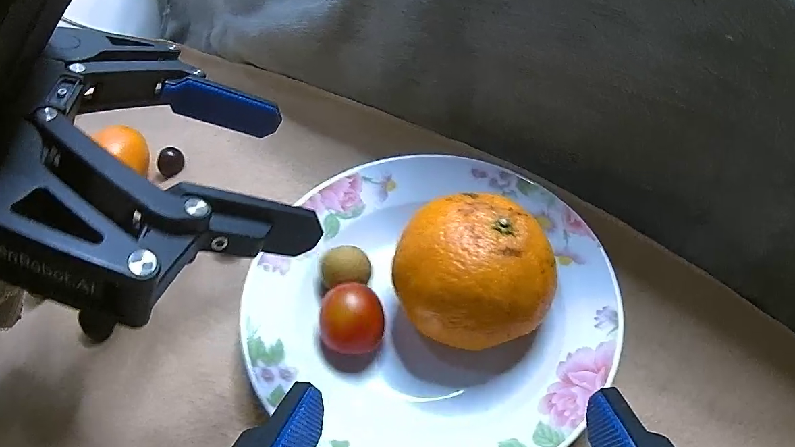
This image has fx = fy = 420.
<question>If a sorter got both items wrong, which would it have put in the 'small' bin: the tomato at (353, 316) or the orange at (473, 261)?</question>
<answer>the orange</answer>
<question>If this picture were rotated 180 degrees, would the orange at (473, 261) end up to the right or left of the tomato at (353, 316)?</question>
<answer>left</answer>
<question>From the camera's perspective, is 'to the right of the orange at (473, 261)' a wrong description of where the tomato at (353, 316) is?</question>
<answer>yes</answer>
